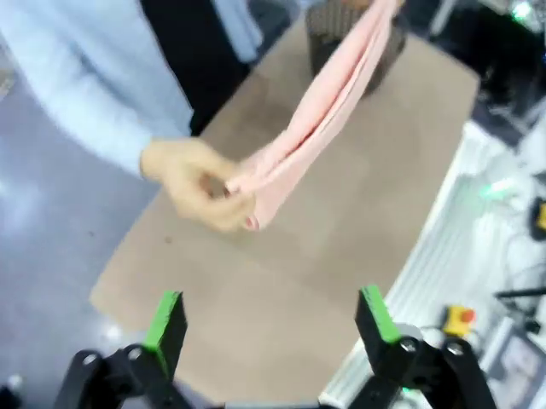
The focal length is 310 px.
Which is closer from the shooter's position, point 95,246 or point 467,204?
point 467,204

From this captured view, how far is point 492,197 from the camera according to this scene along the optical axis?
84.0 centimetres

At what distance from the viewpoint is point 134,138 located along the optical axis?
1.378ft

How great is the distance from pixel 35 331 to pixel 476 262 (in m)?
2.361

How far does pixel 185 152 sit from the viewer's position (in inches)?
15.64

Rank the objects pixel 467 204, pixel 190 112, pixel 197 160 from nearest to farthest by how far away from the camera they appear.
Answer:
1. pixel 197 160
2. pixel 190 112
3. pixel 467 204

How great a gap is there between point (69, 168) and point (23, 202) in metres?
0.481

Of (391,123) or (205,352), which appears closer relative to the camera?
(205,352)

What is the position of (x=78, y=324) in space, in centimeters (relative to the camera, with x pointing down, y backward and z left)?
(68.1, -149.2, 114.9)

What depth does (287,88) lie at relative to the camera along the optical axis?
0.793 meters

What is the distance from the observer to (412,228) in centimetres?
69.2

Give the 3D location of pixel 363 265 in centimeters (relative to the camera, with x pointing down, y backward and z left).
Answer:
(12.8, -67.6, -20.7)

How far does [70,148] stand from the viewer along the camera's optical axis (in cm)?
177.7

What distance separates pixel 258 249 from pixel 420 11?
2.417 metres

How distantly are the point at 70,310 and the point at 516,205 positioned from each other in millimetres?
2246

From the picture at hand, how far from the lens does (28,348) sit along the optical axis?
1.441 meters

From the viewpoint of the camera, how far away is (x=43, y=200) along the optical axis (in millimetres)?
1696

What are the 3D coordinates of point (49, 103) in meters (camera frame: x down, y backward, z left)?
(-0.182, -0.412, 0.382)

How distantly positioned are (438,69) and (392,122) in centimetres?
29.3

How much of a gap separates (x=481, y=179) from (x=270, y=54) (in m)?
0.784

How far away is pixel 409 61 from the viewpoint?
2.655ft

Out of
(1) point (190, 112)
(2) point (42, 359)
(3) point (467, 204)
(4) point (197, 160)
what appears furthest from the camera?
(2) point (42, 359)

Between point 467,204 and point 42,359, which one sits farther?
point 42,359
